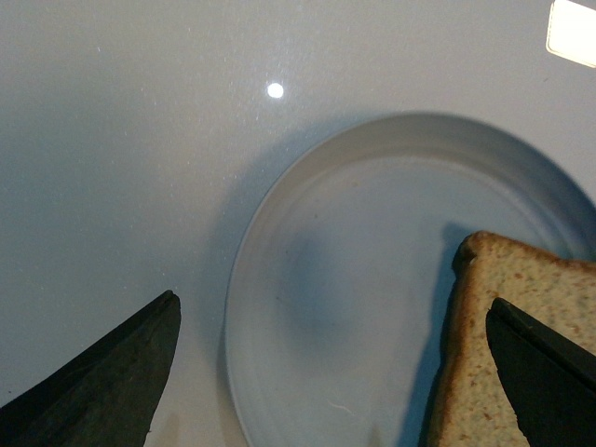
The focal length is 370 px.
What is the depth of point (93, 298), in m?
0.168
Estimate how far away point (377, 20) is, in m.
0.223
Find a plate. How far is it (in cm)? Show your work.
Pixel: (326, 242)
Opposite edges: (240, 425), (511, 137)
Size in pixels = sqrt((511 - 240)**2 + (425 - 137)**2) = 395 px
True size ~ 18.9 cm
Distance = focal length * true size / size in pixels = 370 * 18.9 / 395 = 17.7 cm
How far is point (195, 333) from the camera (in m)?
0.170
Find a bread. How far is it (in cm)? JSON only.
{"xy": [521, 278], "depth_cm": 17.0}
